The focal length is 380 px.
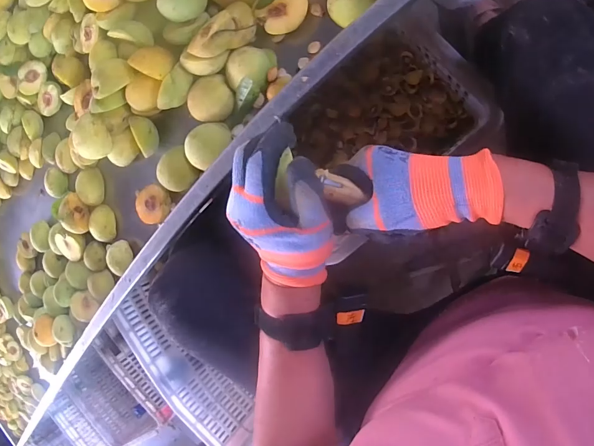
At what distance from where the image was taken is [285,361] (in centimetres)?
34.4

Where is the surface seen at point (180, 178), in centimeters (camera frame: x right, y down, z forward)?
(-14.5, -5.5, 45.8)

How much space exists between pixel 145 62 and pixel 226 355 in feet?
1.124

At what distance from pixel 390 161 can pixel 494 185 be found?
82 mm

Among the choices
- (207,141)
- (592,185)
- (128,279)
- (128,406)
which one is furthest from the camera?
(128,406)

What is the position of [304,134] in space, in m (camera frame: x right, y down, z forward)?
(0.015, -0.187, 0.793)

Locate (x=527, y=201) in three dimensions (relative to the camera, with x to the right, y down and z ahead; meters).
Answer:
(0.162, -0.016, 0.236)

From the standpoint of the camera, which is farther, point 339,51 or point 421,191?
point 339,51

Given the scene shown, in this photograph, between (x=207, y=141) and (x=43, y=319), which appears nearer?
(x=207, y=141)

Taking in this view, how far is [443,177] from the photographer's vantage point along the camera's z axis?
265 millimetres

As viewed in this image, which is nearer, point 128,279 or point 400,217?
point 400,217

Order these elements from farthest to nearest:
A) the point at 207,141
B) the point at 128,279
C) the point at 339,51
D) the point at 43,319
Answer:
1. the point at 43,319
2. the point at 128,279
3. the point at 207,141
4. the point at 339,51

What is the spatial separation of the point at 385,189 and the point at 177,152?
28.0cm

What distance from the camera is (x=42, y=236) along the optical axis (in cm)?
63.0

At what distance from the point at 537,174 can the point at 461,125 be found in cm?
48.6

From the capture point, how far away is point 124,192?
21.56 inches

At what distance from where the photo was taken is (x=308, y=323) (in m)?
0.338

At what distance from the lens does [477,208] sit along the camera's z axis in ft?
0.844

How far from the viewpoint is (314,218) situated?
28.7 centimetres

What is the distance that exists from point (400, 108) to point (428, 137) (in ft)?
0.263

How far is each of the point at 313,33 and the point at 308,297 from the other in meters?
0.292

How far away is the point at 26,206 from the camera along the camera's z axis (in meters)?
0.677

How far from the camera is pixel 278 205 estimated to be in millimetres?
293
